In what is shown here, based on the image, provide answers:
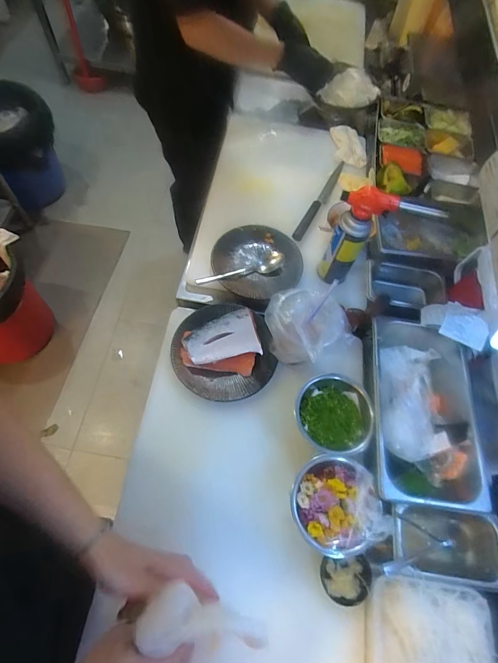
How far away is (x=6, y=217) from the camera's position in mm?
1680

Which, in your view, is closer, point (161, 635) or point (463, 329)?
point (161, 635)

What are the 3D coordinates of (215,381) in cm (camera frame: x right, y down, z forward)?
(-6.2, 9.1, 64.5)

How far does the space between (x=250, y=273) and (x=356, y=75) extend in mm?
758

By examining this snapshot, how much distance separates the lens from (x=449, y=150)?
1005 mm

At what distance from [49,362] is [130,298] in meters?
0.472

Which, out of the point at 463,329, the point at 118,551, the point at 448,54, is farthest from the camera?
the point at 448,54

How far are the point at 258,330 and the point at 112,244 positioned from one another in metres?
1.425

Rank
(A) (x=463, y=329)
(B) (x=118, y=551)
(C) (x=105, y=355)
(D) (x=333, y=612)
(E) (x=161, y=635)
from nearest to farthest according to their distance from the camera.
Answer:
(E) (x=161, y=635), (B) (x=118, y=551), (D) (x=333, y=612), (A) (x=463, y=329), (C) (x=105, y=355)

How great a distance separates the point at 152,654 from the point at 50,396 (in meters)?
1.265

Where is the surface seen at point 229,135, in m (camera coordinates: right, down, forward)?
(-0.055, -0.565, 1.016)

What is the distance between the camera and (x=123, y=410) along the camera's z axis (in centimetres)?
148.7

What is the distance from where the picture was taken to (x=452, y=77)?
0.989 metres

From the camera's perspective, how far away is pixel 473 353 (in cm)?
64.7

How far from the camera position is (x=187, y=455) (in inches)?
23.88

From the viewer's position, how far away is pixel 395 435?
59.4 centimetres

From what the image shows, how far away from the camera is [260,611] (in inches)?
20.04

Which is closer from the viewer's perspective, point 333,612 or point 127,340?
point 333,612

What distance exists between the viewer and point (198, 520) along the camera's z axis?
57.0 cm

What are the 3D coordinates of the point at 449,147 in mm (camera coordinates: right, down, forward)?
(572, -527, 1010)

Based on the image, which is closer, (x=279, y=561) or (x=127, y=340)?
(x=279, y=561)

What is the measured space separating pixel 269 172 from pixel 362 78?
1.297 feet

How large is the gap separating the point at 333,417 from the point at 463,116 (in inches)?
38.49
